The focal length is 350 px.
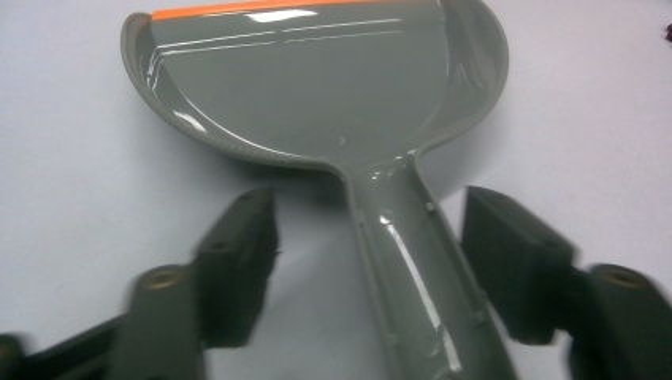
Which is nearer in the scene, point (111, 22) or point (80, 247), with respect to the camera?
point (80, 247)

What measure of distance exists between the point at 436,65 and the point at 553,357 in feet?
0.496

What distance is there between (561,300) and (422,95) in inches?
5.32

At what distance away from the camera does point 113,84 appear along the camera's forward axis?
7.02 inches

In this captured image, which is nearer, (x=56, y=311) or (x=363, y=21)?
(x=56, y=311)

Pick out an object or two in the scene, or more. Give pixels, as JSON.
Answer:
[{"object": "handle", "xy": [412, 262]}]

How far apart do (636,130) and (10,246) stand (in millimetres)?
287

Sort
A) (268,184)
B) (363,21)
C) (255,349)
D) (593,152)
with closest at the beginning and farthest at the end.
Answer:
1. (255,349)
2. (268,184)
3. (593,152)
4. (363,21)

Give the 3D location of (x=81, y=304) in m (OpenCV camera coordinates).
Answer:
(-0.089, 0.040, 0.120)

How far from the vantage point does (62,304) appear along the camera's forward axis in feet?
0.392

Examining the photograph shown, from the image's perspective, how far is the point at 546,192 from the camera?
154 millimetres

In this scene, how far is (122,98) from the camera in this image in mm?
173

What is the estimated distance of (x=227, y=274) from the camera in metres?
0.067

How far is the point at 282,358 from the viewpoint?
0.373 feet

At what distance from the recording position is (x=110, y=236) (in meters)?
0.134

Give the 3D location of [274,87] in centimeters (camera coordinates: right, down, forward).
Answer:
(-3.2, -5.3, 17.8)

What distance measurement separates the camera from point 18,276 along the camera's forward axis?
12.4cm

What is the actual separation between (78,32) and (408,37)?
0.638ft
